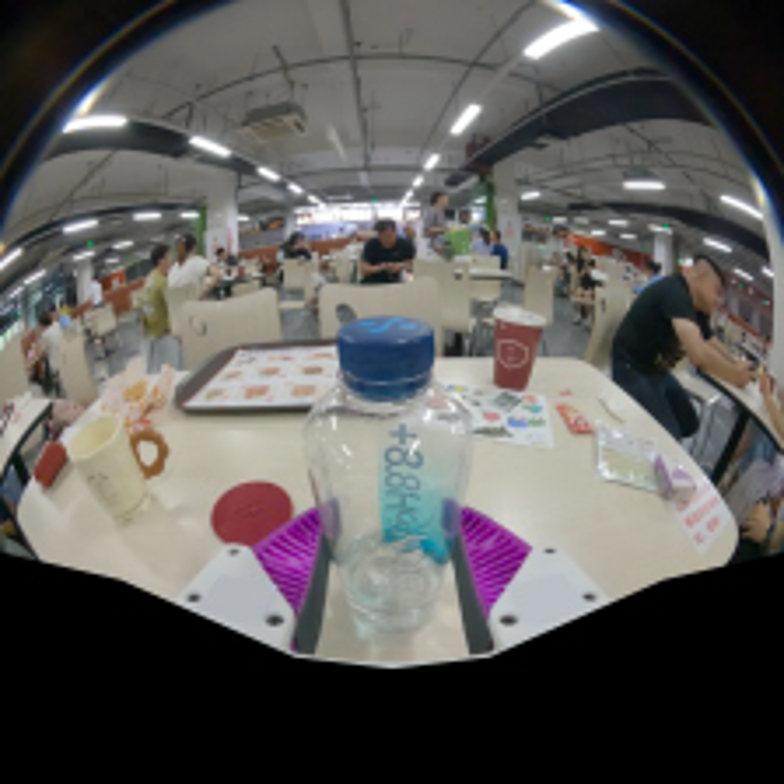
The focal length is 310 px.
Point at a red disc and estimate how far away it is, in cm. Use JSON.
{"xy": [250, 512], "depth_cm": 26.5}
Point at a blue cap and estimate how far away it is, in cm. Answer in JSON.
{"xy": [383, 358], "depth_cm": 7.9}
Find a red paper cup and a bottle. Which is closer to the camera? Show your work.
Red paper cup: at (519, 334), depth ≈ 44.2 cm
Bottle: at (386, 449), depth ≈ 8.1 cm
Compare the depths: 8.1 < 44.2
Closer to the camera: bottle
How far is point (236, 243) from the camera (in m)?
5.828
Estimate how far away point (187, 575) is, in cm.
18.6
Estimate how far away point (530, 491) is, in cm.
29.2
